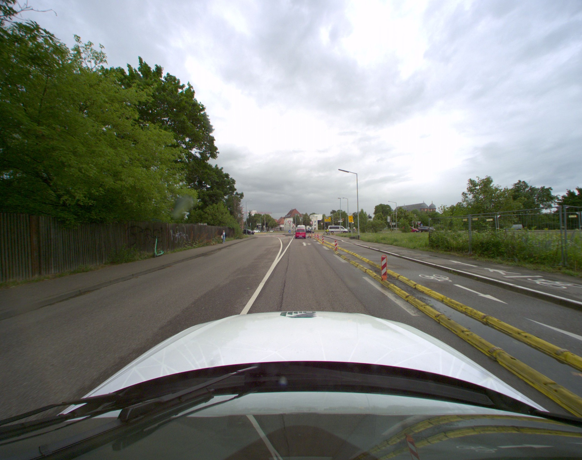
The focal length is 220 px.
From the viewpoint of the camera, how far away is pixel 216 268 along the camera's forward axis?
907cm

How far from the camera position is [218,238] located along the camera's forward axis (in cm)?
2742

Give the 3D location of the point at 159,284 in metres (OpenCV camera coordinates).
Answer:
(-4.07, 1.64, 6.54)

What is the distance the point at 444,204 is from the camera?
13.3 metres

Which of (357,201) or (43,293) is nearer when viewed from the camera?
(43,293)

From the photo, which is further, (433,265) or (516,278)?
(433,265)

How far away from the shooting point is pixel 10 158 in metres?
7.07

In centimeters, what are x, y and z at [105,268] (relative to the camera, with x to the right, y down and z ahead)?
(-764, 159, 877)

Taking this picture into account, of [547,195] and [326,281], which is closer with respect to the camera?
[326,281]

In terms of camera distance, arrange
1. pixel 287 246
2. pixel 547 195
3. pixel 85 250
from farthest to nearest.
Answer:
pixel 547 195 → pixel 287 246 → pixel 85 250

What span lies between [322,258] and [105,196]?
10029 millimetres

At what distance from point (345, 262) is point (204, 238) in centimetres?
1469

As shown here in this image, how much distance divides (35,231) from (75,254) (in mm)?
1579

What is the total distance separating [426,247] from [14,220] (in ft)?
59.8

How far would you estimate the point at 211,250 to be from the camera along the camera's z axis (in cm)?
1661

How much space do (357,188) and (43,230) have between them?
26503mm

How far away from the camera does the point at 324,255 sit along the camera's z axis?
41.2ft

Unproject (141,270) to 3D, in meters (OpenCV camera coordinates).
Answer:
(-5.91, 1.60, 8.40)

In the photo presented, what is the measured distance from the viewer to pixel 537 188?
41224mm

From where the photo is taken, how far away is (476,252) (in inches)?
395

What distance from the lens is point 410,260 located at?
33.6 ft

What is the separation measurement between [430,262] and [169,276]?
397 inches

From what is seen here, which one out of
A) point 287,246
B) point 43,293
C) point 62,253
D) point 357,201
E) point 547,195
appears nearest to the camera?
point 43,293
